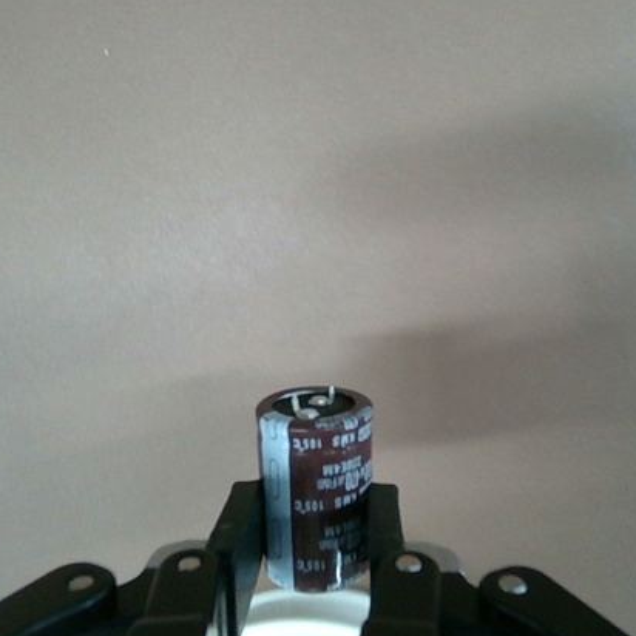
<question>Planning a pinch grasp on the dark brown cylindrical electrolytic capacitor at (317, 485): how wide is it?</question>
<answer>2.6 centimeters</answer>
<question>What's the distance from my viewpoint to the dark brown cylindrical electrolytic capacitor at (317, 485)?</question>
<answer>14.1 centimeters</answer>
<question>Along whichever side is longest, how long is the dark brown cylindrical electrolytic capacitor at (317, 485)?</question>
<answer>5.0 centimeters</answer>
